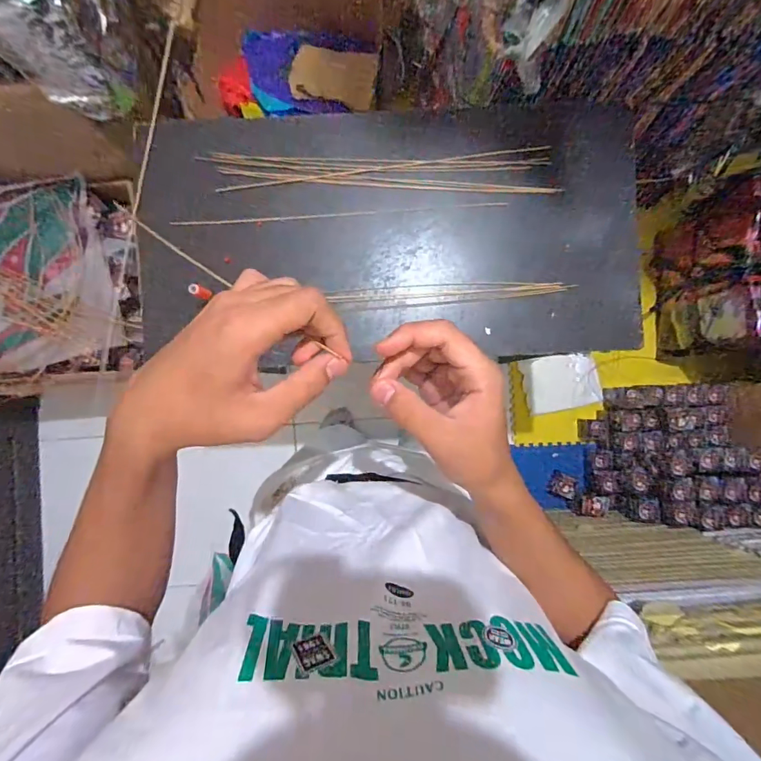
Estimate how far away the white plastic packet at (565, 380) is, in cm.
138.5
